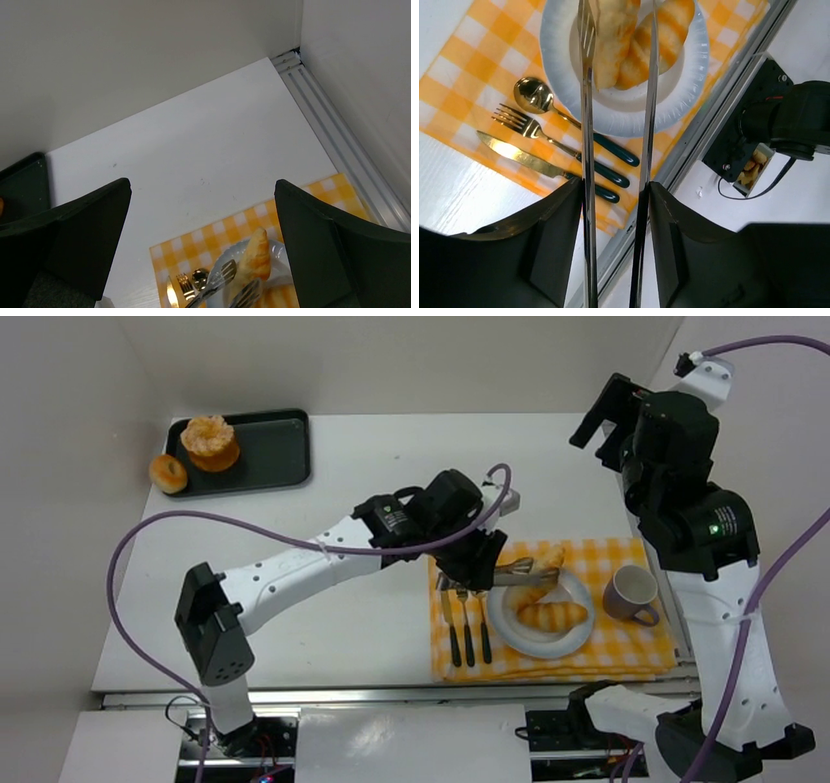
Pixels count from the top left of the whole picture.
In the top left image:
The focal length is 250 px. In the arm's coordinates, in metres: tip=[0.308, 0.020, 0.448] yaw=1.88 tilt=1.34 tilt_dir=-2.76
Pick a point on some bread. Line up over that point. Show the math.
Bread: at (258, 254)
Where the gripper would land: (260, 241)
Error right in the image ~ -0.005 m
Error up in the image ~ -0.019 m
Image right, in the arm's axes = (cos(yaw), sin(yaw)) = (cos(1.88), sin(1.88)) = (-0.304, 0.953)
Image up, in the arm's axes = (-sin(yaw), cos(yaw)) = (-0.953, -0.304)
Move = error right * image right + error up * image up = -0.005 * (-0.304, 0.953) + (-0.019) * (-0.953, -0.304) = (0.020, 0.001) m
Goal = tip + move = (0.308, 0.020) + (0.020, 0.001) = (0.328, 0.021) m
Distance to move = sqrt(0.020**2 + 0.001**2) = 0.02002 m
Lined up to begin with (within 0.02 m)? 0.02002 >= 0.02, so no
